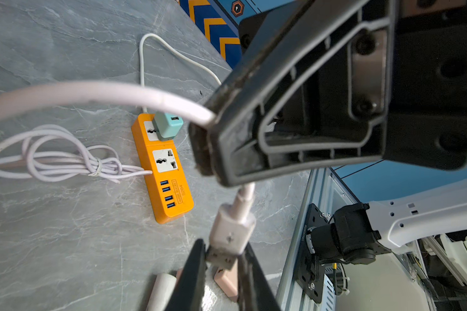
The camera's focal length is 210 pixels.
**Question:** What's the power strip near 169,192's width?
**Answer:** Approximately 4.9cm

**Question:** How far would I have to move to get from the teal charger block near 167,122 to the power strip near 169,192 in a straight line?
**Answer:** Approximately 9.3cm

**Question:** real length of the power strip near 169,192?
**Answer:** Approximately 15.9cm

